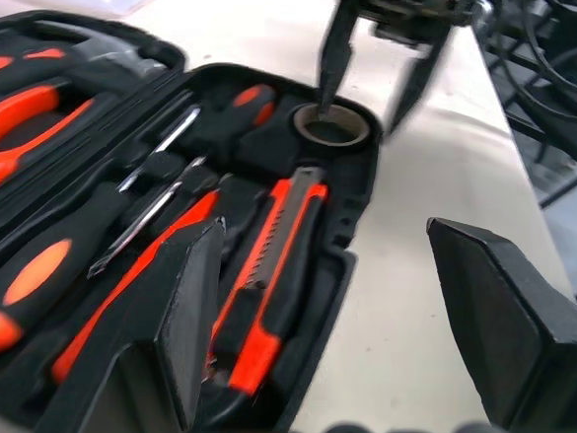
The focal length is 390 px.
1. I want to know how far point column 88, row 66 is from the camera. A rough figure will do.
I'd estimate 260 millimeters.
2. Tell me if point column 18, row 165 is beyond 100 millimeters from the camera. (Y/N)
Y
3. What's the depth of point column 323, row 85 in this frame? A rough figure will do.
About 239 millimeters.
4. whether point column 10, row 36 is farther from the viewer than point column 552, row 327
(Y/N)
Y
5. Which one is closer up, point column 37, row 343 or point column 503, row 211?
Point column 37, row 343, I think.
